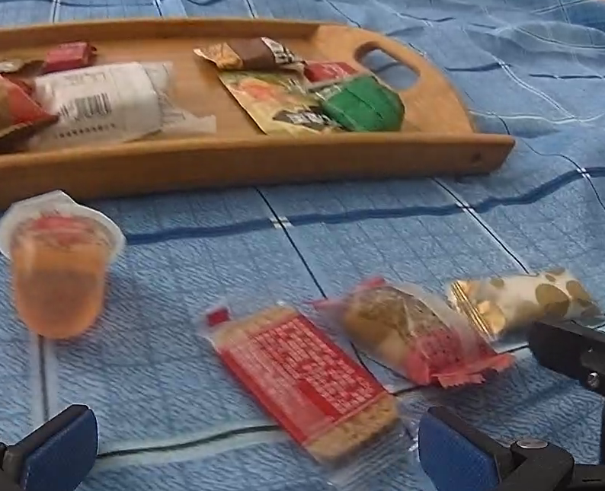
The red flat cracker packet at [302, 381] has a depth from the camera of 0.173 meters.
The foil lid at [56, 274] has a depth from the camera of 0.179 meters.
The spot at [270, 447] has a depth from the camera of 0.161 meters.
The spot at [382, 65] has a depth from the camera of 0.444 meters.
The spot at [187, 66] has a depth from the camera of 0.399 meters.
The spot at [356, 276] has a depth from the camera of 0.238 meters.
